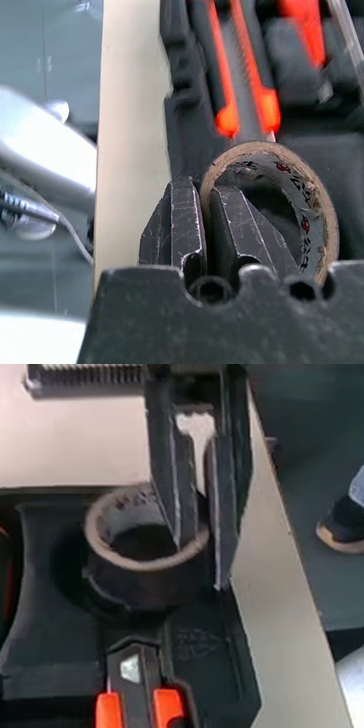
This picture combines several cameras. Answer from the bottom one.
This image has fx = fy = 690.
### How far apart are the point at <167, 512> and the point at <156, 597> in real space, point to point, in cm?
Close to 3.1 cm.

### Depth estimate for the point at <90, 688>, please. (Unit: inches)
8.9 in.

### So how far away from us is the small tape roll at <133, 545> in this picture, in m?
About 0.267 m.

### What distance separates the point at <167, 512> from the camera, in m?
It's 0.246 m away.

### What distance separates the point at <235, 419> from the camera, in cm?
Looks like 23.7 cm.

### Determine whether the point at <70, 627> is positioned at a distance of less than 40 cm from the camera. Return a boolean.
true

